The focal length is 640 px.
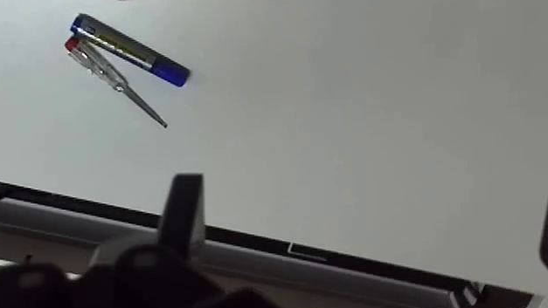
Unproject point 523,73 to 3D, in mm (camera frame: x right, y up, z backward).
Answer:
(280, 91, -728)

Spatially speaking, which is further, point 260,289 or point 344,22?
point 260,289

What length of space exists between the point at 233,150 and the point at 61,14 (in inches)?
9.44

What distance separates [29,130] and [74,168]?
0.221 ft

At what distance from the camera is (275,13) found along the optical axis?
0.67 m

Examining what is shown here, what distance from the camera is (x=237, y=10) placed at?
0.66 metres

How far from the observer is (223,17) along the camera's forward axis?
66.4cm

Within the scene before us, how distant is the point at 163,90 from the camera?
69.8 centimetres

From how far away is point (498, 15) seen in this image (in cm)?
69.1

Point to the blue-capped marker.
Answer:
[129, 49]

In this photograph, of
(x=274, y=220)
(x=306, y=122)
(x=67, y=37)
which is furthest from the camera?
(x=274, y=220)

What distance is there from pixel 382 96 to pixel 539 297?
0.40 m

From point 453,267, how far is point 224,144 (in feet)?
1.16

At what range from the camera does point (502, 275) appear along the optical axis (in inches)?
34.21

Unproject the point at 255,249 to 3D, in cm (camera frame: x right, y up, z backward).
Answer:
(-2.7, -13.8, -93.1)

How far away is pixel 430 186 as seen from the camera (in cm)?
79.0

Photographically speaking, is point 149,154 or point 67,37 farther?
point 149,154

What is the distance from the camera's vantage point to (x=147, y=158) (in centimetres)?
73.7
